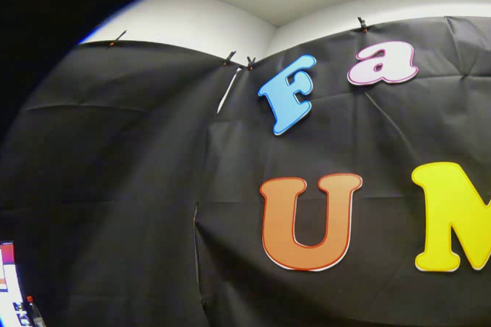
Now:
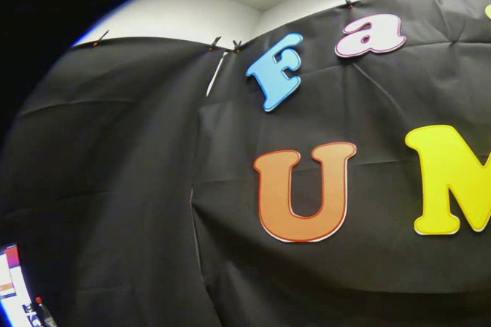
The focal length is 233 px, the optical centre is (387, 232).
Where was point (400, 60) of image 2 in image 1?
[411, 92]
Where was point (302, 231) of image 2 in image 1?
[304, 259]
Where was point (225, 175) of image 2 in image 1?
[230, 197]
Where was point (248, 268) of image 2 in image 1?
[247, 291]
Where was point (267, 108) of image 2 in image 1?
[276, 132]
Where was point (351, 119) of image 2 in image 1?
[359, 150]
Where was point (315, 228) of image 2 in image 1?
[317, 258]
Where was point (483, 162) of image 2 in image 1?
[486, 202]
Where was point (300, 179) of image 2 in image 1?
[305, 207]
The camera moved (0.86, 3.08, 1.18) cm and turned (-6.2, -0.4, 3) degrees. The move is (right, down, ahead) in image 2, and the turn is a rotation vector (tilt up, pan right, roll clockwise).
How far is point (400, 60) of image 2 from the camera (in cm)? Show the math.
Same point in image 1: (411, 92)
Lens distortion: too large to triangulate
Depth by eye ≈ 43.6 cm
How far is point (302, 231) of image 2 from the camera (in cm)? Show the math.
Same point in image 1: (304, 259)
Lens distortion: too large to triangulate
Depth by eye ≈ 52.9 cm
